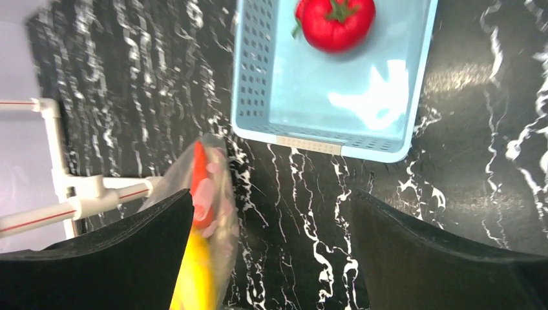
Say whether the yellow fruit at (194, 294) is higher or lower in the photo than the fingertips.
lower
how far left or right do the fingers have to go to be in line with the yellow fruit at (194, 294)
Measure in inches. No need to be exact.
left: 4
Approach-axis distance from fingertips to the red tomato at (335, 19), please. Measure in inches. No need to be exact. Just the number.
9
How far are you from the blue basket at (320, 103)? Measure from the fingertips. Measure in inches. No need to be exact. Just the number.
10
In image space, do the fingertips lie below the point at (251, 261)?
no
